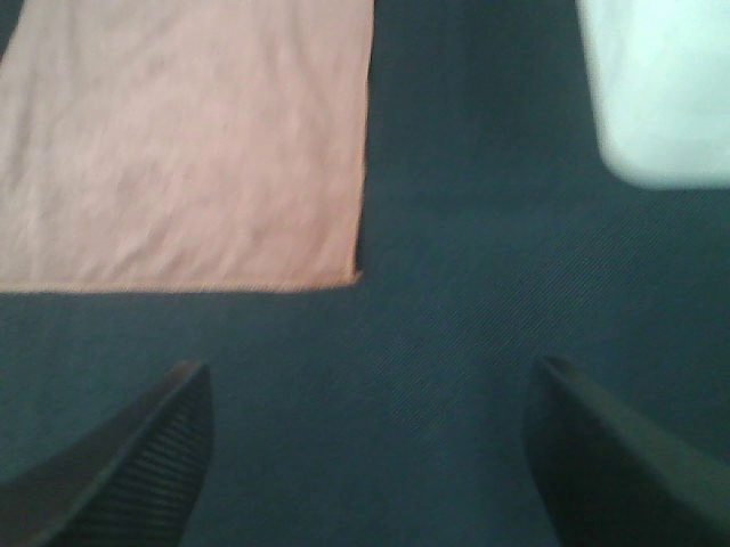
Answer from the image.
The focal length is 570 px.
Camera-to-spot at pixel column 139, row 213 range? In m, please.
Estimated at 0.404m.
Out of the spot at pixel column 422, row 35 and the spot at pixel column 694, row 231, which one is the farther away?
The spot at pixel column 422, row 35 lies farther out.
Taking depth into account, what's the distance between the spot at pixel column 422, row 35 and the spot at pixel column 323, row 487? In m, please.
That's roughly 0.322m.
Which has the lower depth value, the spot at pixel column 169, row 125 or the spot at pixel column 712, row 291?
It looks like the spot at pixel column 712, row 291 is nearer.
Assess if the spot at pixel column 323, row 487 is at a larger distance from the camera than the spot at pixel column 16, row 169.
No.
